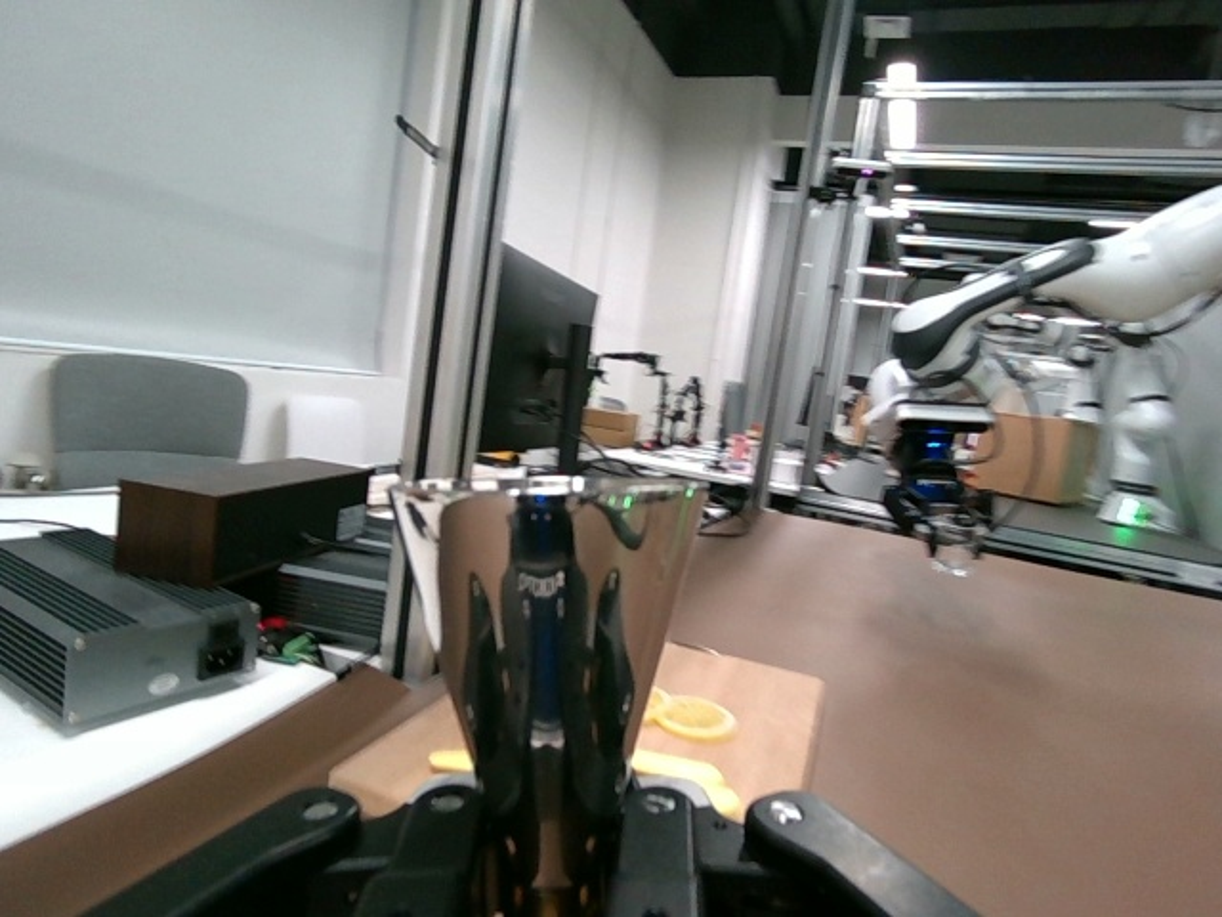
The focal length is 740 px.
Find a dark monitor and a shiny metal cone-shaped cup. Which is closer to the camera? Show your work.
Dark monitor: pixel (545, 310), depth ≈ 126.5 cm
Shiny metal cone-shaped cup: pixel (548, 577), depth ≈ 9.5 cm
Comparison: 9.5 < 126.5
Closer to the camera: shiny metal cone-shaped cup
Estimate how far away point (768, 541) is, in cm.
133.1
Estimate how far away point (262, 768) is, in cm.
41.8
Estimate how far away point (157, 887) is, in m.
0.10
